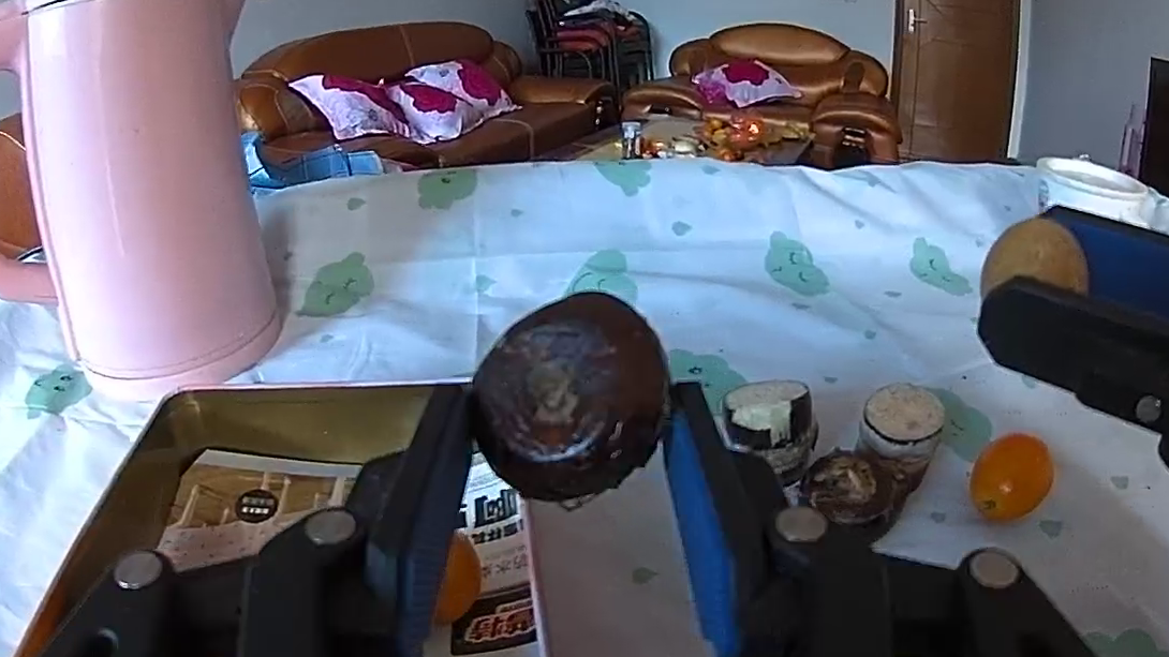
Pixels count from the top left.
Operator: Does the part of the open tin at pixel x=178, y=447 fall inside the left half of the frame?
Robot: yes
Operator: Laying a cloth over one half of the frame, right or left, which half leaves the part of the open tin at pixel x=178, y=447 covered?
Robot: left
